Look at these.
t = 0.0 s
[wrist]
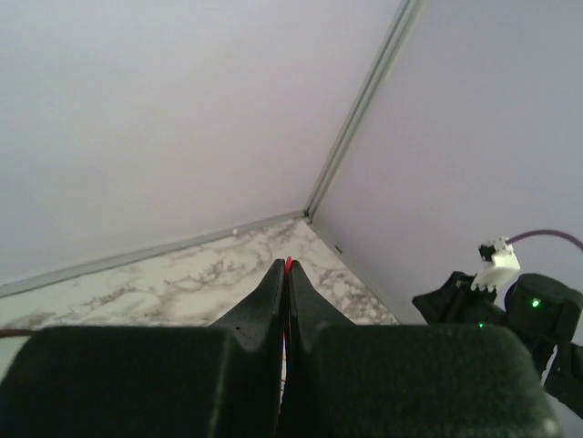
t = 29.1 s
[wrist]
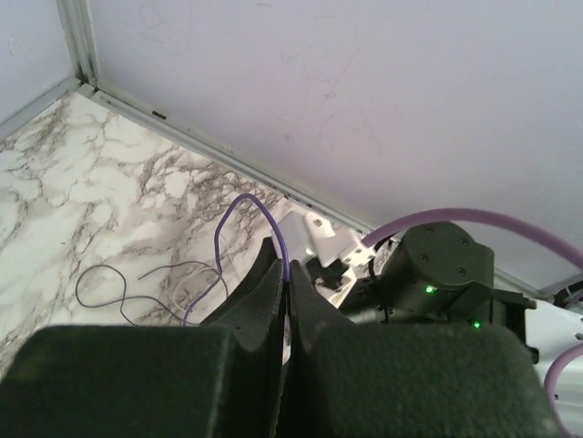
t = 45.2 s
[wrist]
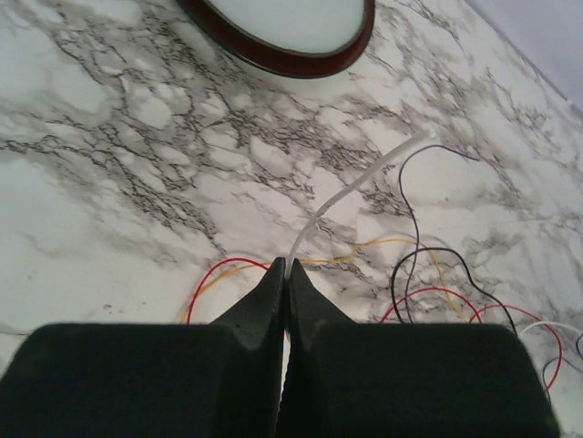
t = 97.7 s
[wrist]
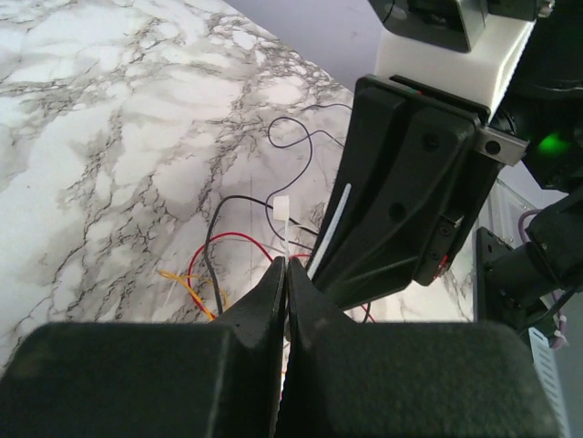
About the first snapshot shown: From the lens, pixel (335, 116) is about 0.93 metres away.
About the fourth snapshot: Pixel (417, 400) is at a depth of 0.03 metres.
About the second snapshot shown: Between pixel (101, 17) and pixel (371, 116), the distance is 0.49 metres.
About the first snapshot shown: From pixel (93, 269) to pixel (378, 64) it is 0.80 metres.
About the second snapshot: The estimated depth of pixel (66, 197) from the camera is 0.54 metres.
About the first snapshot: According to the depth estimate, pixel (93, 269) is 0.73 metres from the camera.
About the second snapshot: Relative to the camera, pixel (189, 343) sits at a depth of 0.03 metres.
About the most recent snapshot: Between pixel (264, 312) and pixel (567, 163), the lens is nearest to pixel (264, 312).
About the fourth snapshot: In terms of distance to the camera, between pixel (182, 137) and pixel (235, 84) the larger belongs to pixel (235, 84).
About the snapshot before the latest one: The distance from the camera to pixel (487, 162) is 0.43 metres.
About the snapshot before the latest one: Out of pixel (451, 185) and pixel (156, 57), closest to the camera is pixel (156, 57).
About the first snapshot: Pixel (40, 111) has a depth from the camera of 0.50 metres.
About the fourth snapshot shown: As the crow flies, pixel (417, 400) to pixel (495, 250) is 0.54 metres.
